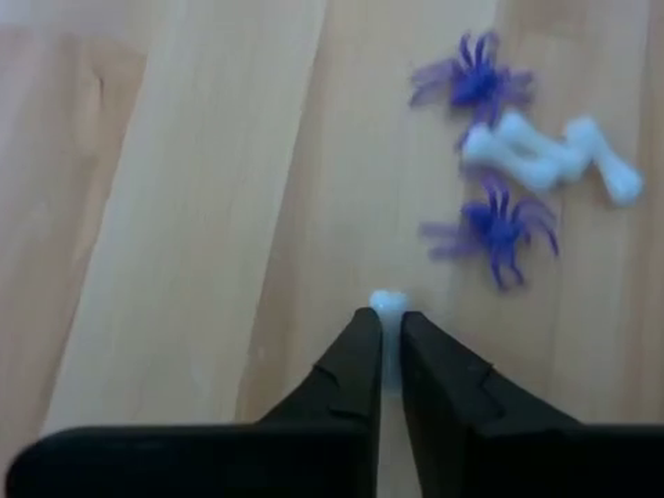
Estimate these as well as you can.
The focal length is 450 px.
Camera distance of the small white bone at (386,303), in inches? Roughly is fine.
4
Where along the depth axis is point (411,273), counting from the camera, in inches? Roughly is fine.
4
Work out how far the small white bone at (386,303) is from point (589,209). I need it in inches. Roughly is fine.
2
What's the depth of point (450,244) in this frame, in inches? Roughly is fine.
4
